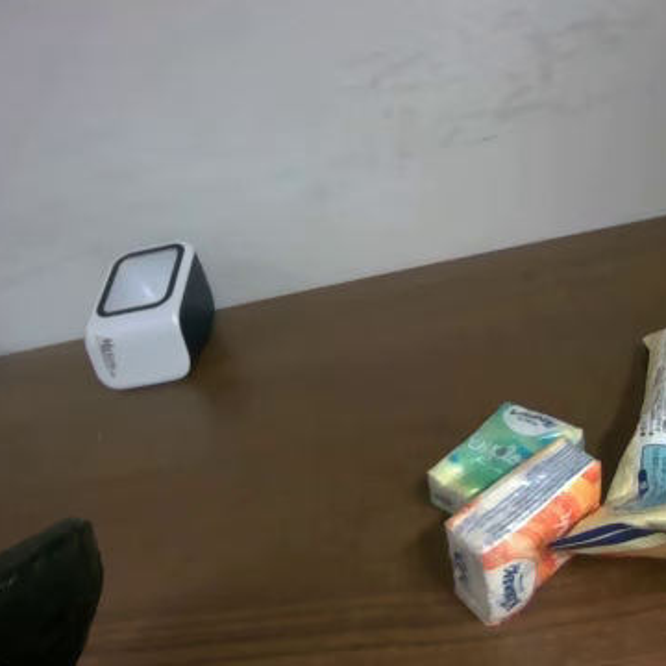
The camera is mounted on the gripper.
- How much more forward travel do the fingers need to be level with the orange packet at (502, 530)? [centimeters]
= 11.6
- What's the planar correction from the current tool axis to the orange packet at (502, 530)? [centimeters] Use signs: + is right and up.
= 4.5, -10.3
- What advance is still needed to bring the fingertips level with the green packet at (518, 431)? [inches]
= 8.1
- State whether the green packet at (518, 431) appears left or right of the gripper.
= right
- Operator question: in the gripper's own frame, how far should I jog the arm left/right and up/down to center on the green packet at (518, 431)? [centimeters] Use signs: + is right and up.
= 7.0, -11.6
